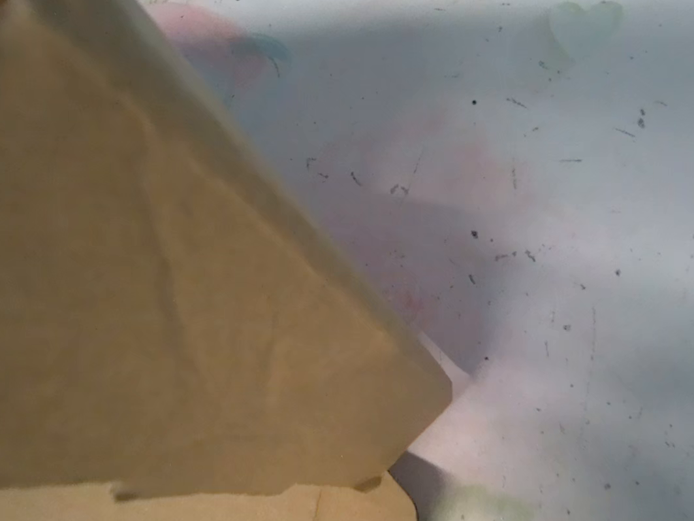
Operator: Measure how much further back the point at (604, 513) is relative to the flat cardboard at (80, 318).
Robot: ~8 cm.
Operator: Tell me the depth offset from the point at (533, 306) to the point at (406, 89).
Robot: ~7 cm.
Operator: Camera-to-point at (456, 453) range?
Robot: ~17 cm.
